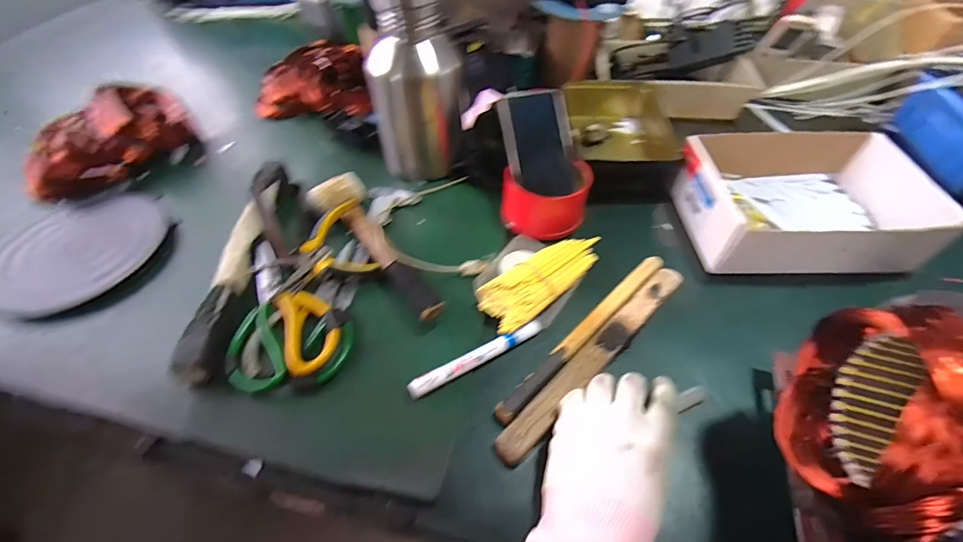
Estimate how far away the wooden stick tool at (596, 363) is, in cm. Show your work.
Edges: (671, 270), (501, 461)
Actual size across the view ≈ 25.5 cm
Apparent size = √((671 − 501)² + (461 − 270)²) = 256 px
Focal length ≈ 400 px
Distance from the camera = focal length × actual size / apparent size = 400 × 25.5 / 256 = 39.8 cm
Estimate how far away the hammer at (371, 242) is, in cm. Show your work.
Edges: (319, 183), (442, 308)
Actual size across the view ≈ 21.0 cm
Apparent size = √((442 − 319)² + (308 − 183)²) = 175 px
Distance from the camera = focal length × actual size / apparent size = 400 × 21.0 / 175 = 48.0 cm
